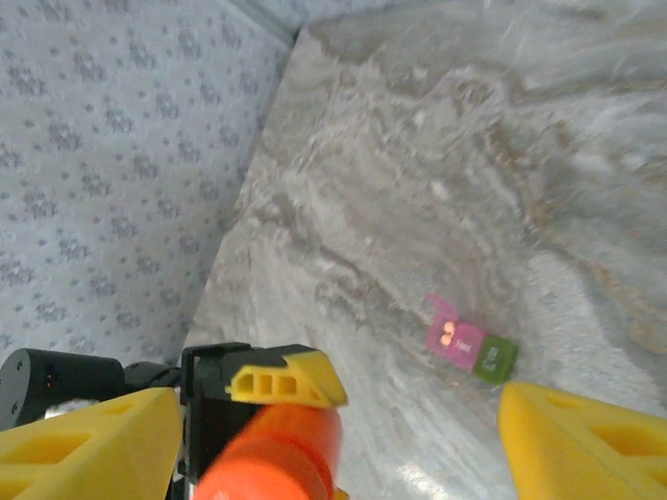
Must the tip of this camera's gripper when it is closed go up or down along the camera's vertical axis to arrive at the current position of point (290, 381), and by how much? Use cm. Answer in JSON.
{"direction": "down", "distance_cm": 3.7}

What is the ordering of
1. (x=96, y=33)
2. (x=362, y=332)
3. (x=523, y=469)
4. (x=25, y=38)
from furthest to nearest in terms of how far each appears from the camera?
(x=96, y=33) → (x=25, y=38) → (x=362, y=332) → (x=523, y=469)

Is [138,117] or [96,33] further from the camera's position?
[138,117]

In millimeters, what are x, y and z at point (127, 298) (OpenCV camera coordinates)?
(-396, 92, 774)

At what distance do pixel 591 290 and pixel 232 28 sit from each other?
74.7cm

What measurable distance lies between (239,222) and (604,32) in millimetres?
607

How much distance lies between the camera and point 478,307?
0.414 m

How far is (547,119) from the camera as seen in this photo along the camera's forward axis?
0.410m

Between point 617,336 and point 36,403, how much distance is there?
418mm

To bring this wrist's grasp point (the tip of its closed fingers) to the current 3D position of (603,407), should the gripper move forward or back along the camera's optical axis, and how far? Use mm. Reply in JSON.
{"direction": "back", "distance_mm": 17}

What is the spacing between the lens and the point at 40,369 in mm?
248

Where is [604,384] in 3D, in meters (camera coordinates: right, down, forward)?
(0.219, 0.109, 0.327)

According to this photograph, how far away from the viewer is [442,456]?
0.404 meters

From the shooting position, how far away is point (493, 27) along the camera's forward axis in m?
0.481

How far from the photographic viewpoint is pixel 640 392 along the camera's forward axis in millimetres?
311

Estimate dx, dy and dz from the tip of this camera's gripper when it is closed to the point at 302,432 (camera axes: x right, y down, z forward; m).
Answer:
(-0.015, 0.046, 0.088)

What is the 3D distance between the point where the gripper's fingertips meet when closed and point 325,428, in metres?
0.121

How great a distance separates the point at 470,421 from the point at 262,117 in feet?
2.311

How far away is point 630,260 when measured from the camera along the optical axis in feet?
1.099

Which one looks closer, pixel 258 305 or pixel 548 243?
pixel 548 243

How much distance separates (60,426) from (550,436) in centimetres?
8.8

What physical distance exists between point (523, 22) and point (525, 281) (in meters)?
0.297

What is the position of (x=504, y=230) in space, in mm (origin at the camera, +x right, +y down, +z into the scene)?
(173, -20, 414)

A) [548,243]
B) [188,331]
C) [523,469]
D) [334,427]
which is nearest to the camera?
[523,469]

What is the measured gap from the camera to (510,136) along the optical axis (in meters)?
0.435

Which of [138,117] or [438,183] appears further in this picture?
[138,117]

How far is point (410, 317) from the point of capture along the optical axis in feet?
1.533
